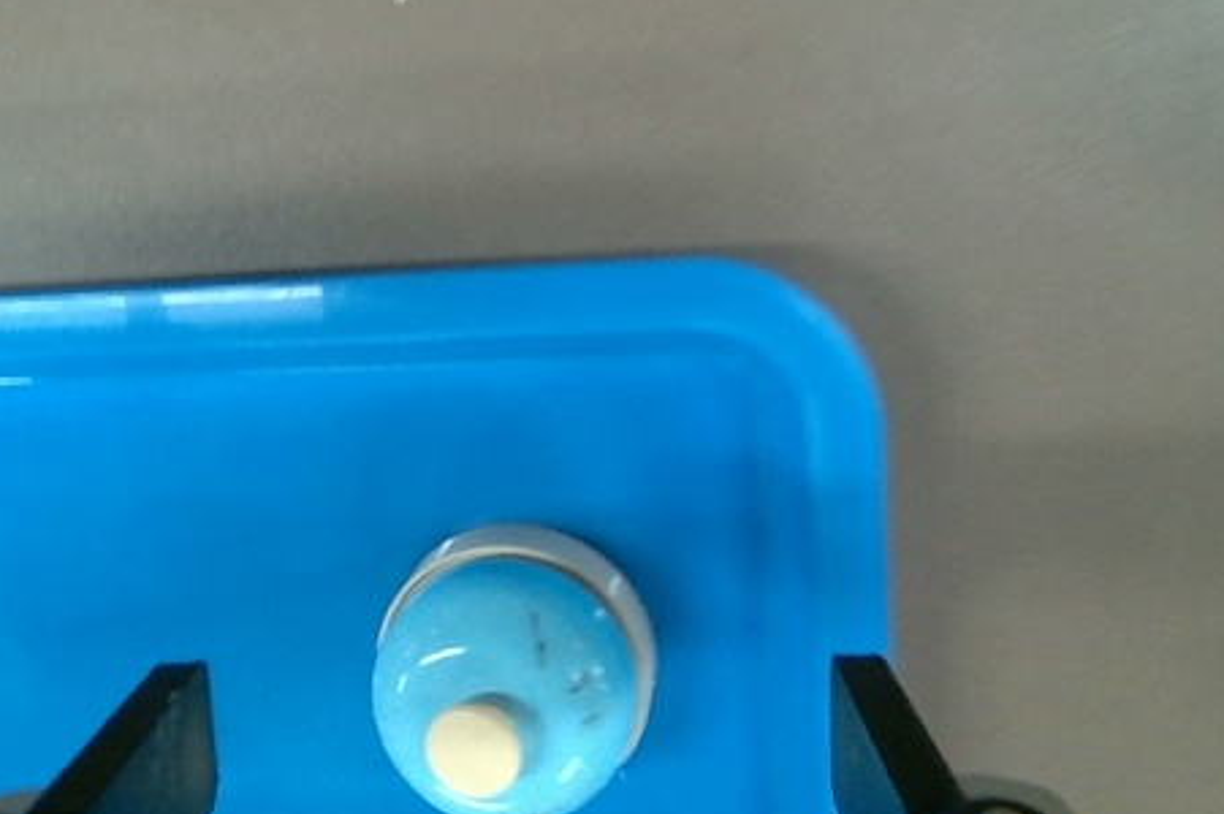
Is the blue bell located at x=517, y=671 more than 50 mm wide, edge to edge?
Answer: Yep.
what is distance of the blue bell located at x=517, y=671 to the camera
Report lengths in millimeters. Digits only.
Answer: 214
